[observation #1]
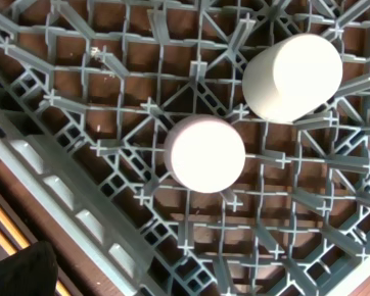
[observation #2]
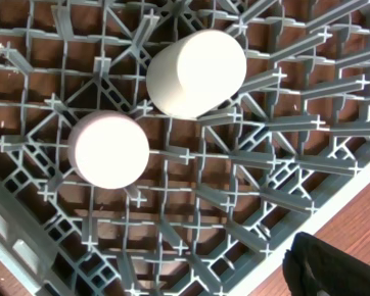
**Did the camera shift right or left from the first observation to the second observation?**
Right.

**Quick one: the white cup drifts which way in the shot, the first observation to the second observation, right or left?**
Left.

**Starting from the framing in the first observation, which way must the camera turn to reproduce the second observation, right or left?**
Right.

